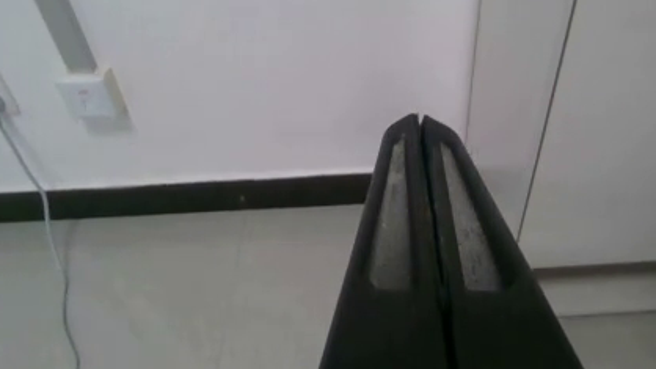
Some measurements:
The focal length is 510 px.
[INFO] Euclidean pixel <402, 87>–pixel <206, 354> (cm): 43.9
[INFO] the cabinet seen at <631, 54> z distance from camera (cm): 39.8
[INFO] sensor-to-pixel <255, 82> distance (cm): 68.7
